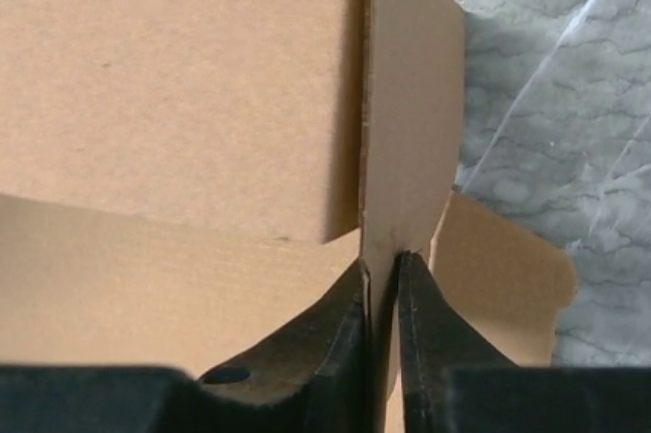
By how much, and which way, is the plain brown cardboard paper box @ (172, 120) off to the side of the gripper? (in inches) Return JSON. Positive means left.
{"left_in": 1.3}
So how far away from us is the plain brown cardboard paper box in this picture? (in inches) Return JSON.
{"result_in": 3.8}
